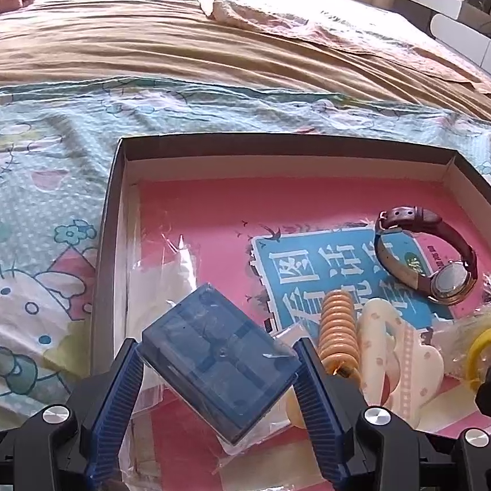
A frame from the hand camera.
> How wide should I open the fingers to get around the small blue box? Reply in plain English.
The estimated width of the small blue box is 4.2 cm.
> Would you say the small blue box or the tray is farther from the camera? Reply in plain English.
Of the small blue box and the tray, the one sitting further away is the tray.
